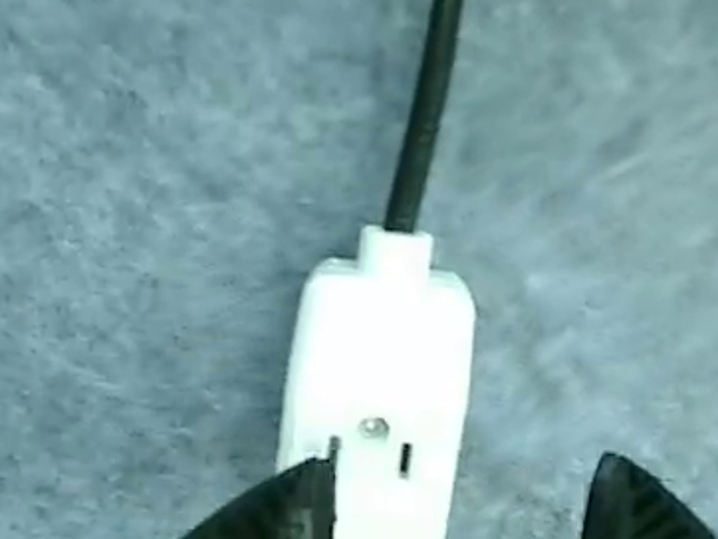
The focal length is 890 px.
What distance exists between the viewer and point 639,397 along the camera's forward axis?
16.2 cm

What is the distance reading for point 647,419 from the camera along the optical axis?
16.3 centimetres

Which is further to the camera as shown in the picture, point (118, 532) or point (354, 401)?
point (118, 532)

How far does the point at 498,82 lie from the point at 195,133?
0.051m

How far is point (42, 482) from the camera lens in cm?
16.9

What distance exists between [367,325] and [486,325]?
0.029m

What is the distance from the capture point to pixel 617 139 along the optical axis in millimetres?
150

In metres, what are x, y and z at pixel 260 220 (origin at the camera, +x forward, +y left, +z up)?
(0.155, 0.017, 0.008)

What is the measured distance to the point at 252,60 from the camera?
14.8 cm

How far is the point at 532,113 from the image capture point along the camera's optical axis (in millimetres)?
149

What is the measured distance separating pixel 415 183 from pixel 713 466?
0.265 feet

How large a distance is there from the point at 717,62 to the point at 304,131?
2.71 inches

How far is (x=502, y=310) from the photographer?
6.24 inches

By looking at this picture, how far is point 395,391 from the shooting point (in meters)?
0.141

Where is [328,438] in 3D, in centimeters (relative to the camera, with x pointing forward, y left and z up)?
(14.3, 0.5, -2.7)

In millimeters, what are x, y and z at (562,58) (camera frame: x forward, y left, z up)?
(147, -33, 34)

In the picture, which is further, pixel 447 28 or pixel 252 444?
pixel 252 444

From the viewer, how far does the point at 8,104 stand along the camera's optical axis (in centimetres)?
15.1

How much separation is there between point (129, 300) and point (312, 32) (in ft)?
0.183

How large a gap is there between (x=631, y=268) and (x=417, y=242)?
1.65 inches
